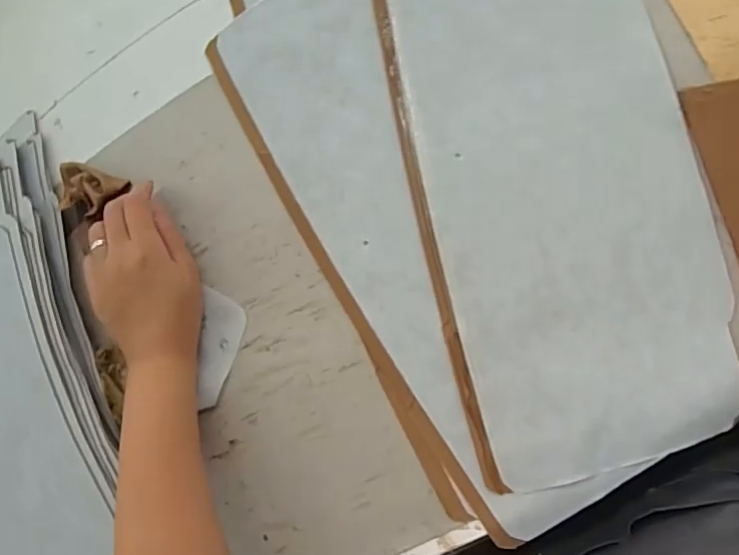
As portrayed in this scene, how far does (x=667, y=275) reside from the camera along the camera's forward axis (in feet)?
1.14

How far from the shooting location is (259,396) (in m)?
0.41

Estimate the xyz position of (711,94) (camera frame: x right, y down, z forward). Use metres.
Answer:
(0.215, -0.130, 0.354)

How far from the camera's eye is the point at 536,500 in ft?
1.15

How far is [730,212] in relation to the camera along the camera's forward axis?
0.34 m

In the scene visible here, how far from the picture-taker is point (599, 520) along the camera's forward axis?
39.0 cm

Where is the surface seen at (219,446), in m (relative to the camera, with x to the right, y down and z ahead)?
(-0.110, 0.110, 0.412)

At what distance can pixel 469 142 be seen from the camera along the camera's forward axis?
1.281ft

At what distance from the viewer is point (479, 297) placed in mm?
378

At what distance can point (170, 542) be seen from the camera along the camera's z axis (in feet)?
0.98

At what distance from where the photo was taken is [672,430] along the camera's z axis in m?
0.34

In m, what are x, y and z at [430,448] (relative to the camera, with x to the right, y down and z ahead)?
(0.036, 0.105, 0.374)
